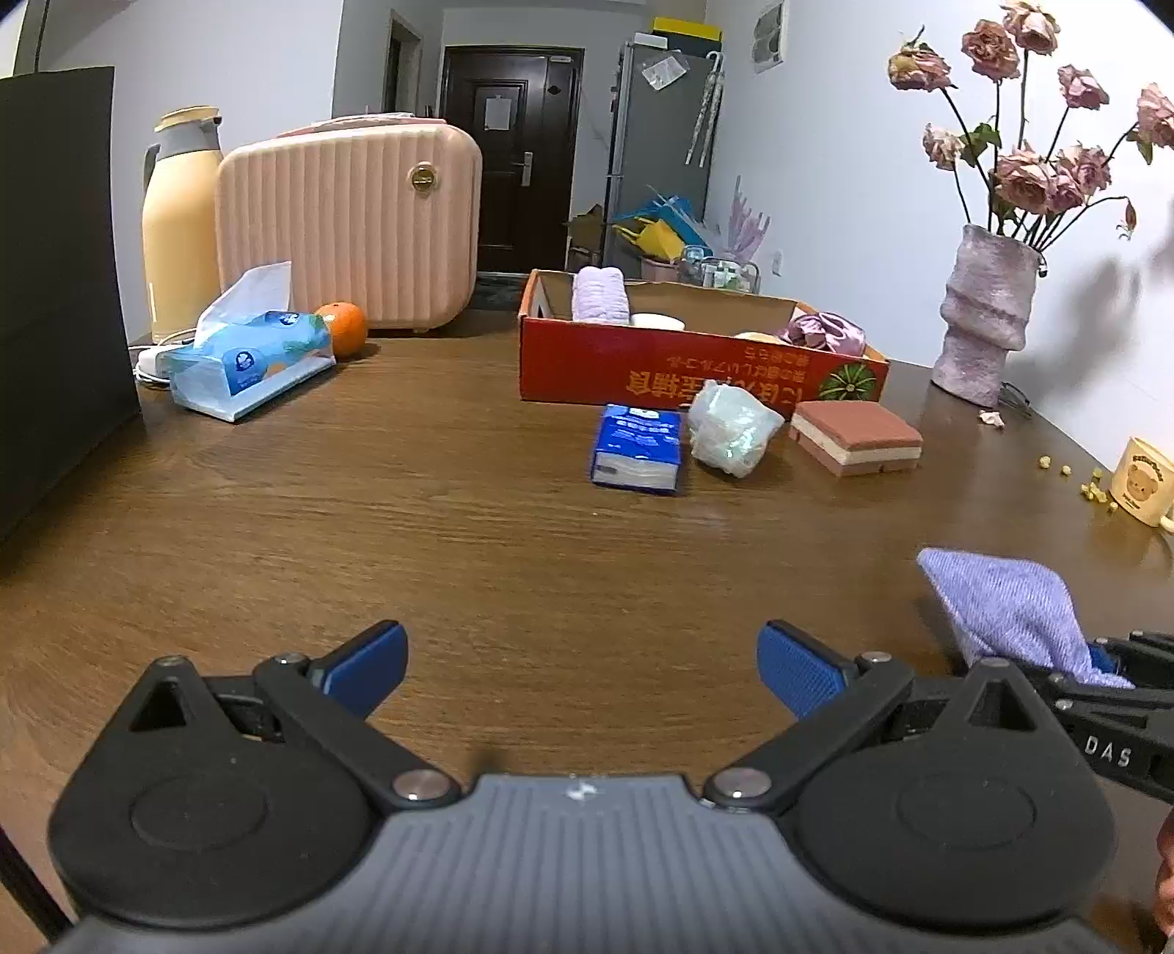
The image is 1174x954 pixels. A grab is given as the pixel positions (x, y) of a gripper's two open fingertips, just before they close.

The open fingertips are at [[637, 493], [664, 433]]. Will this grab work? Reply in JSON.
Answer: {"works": true}

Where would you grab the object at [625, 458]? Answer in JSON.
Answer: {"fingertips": [[576, 467], [688, 483]]}

